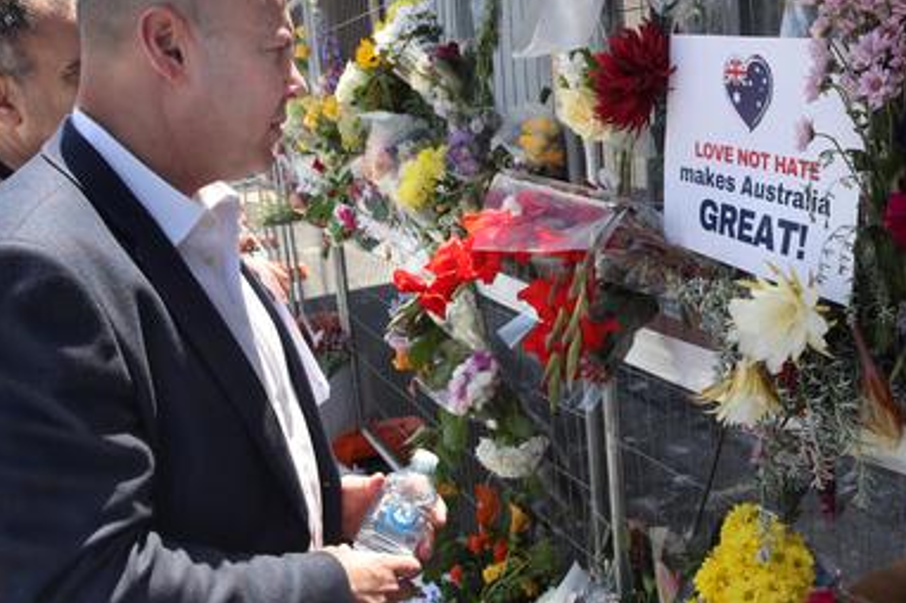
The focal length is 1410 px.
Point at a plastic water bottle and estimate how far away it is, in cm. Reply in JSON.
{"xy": [402, 509], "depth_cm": 144.5}
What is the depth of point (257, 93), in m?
1.25
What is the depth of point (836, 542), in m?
1.76
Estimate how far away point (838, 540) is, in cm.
175.4
